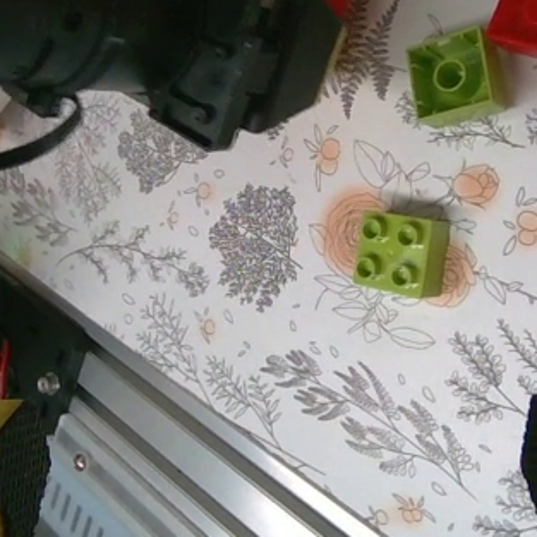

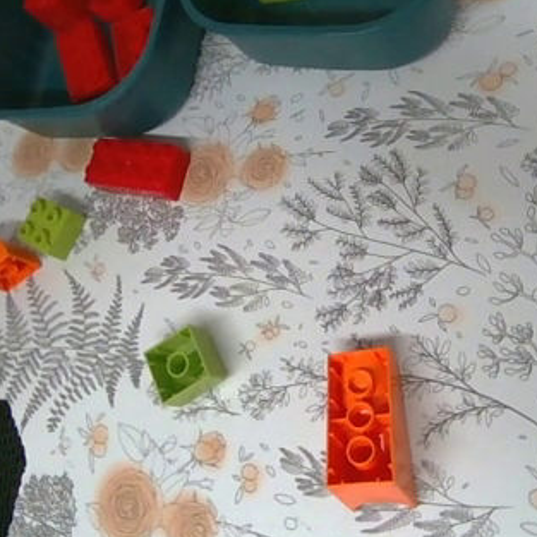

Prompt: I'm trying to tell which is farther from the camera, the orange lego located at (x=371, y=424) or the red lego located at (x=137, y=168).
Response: red lego

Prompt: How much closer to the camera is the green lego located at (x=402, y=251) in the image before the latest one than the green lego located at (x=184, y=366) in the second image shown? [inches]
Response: 3.9

